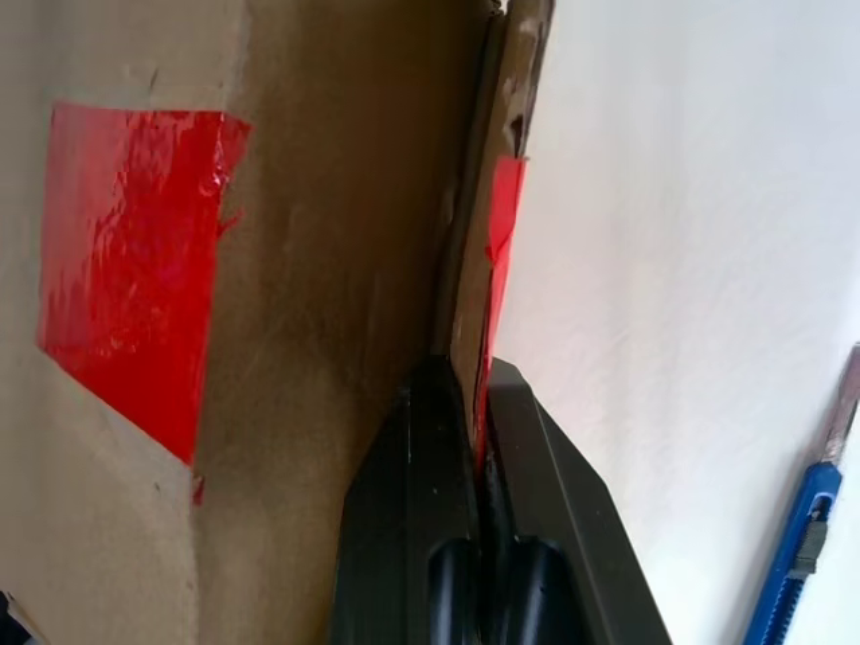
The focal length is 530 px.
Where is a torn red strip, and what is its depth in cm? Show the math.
Pixel: (136, 180)
Endpoints: (103, 397), (152, 112)
Size in pixels = sqrt((152 - 103)**2 + (397 - 112)**2) = 289 px
True size ~ 4.8 cm
Distance = focal length * true size / size in pixels = 530 * 4.8 / 289 = 8.8 cm
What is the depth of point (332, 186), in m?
0.081
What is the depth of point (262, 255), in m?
0.080
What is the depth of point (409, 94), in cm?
8.5
